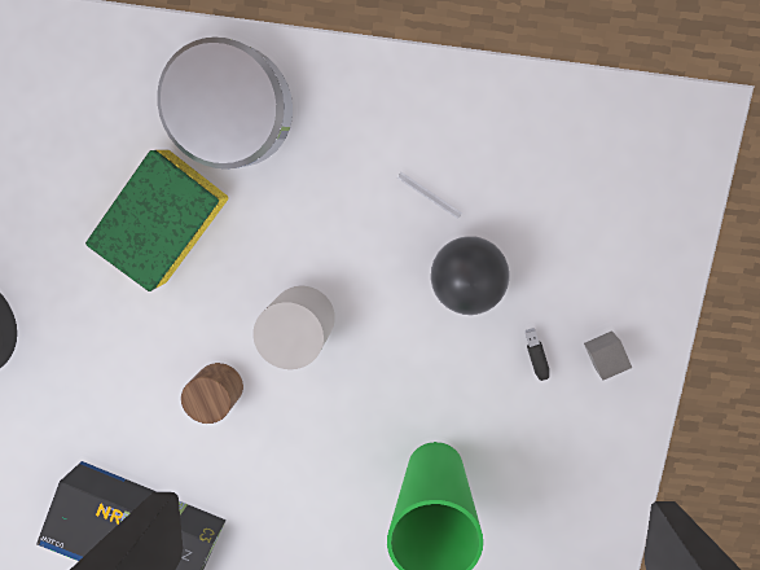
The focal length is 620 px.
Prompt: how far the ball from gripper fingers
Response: Around 296mm to the ball.

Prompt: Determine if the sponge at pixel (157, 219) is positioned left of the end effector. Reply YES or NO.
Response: YES

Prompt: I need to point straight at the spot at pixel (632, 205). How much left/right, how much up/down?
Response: That's 156mm right and 18mm up.

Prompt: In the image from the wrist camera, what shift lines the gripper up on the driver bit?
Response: Shift 4mm right and 26mm up.

